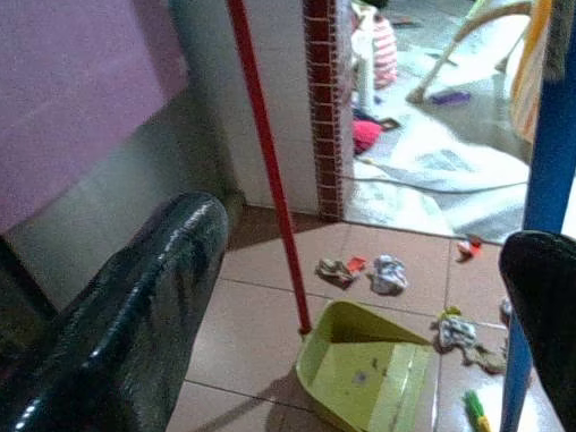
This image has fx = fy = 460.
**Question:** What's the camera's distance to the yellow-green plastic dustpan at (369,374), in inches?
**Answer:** approximately 38.7 inches

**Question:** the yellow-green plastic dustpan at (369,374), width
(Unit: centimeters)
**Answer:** approximately 26.5 centimeters

